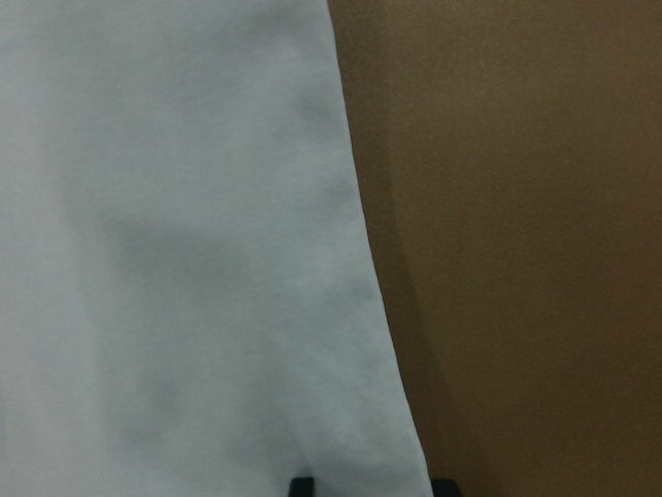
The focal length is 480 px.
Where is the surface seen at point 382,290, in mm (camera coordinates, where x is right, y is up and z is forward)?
(16, -14, 156)

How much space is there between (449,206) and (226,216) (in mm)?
74

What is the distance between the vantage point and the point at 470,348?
0.500 feet

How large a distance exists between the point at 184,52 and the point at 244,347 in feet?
0.338

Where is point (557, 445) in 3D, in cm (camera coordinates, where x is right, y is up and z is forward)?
(7.0, -6.2, 14.8)

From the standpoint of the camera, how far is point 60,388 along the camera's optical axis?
0.171 meters

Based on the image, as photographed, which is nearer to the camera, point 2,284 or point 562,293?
point 562,293

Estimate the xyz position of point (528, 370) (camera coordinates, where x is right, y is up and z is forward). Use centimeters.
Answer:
(6.1, -3.9, 15.0)

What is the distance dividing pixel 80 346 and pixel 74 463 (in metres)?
0.042

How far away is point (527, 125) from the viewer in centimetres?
15.1

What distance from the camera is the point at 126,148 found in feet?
0.551

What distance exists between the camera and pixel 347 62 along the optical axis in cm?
15.9

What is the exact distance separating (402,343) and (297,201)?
0.058m

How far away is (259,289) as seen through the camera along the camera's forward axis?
16.0 centimetres

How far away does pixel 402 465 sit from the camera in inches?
6.00

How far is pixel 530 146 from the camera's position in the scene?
151 mm

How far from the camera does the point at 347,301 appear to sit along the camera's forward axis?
0.514 ft

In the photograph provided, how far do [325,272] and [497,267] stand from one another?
0.055 meters

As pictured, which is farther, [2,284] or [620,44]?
[2,284]

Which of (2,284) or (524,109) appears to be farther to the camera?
(2,284)

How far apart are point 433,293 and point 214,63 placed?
4.19 inches
